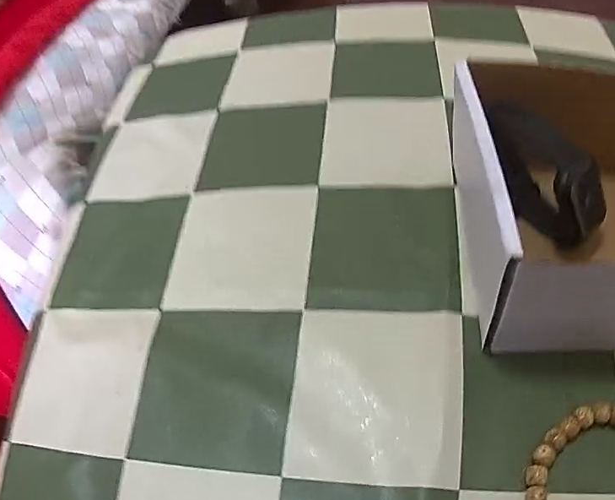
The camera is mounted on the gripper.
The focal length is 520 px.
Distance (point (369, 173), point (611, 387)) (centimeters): 16.9
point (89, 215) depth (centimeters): 31.2
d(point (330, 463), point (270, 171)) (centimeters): 17.3
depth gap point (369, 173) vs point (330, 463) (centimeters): 9.2
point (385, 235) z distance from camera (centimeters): 26.4
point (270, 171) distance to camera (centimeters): 30.5
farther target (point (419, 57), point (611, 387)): point (419, 57)
